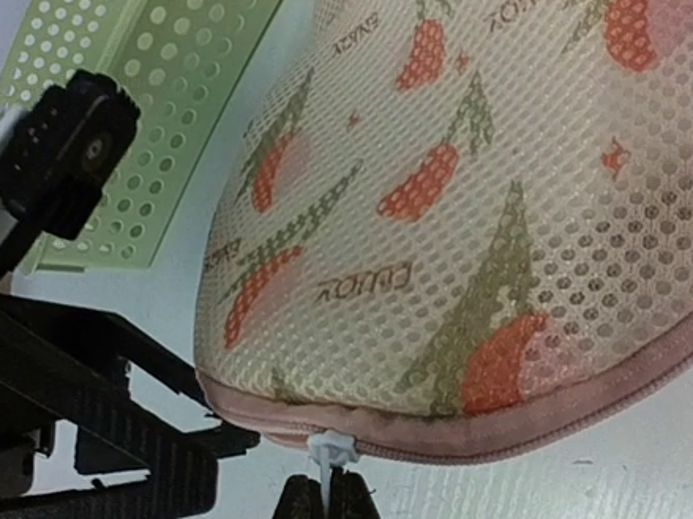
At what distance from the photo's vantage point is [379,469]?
0.729 ft

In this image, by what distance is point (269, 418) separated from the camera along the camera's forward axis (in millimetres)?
111

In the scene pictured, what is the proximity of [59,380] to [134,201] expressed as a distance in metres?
0.201

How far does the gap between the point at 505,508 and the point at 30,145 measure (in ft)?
0.690

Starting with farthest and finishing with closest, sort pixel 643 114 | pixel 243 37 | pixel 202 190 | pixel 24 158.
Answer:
pixel 202 190 → pixel 243 37 → pixel 24 158 → pixel 643 114

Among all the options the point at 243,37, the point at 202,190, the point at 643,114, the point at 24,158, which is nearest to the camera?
the point at 643,114

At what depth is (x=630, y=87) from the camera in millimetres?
91

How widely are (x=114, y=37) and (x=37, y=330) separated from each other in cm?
33.3

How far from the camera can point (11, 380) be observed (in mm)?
104

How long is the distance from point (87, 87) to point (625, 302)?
15.9 centimetres

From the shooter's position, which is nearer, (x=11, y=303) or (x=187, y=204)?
(x=11, y=303)

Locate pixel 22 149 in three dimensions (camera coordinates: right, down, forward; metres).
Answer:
(-0.102, -0.034, 0.148)

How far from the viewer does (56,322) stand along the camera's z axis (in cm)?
17.7

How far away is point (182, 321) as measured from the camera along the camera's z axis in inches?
12.07

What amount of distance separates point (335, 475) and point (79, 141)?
0.129 m

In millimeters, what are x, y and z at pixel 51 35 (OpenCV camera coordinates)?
(-239, -179, 368)

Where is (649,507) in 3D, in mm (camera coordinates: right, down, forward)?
(106, 88, 157)

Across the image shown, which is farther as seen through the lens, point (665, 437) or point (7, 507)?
point (665, 437)

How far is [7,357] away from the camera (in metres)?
0.104

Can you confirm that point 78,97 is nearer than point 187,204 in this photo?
Yes

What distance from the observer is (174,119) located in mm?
279

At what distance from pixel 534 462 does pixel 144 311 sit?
24.9cm

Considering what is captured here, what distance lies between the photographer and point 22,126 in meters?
0.148
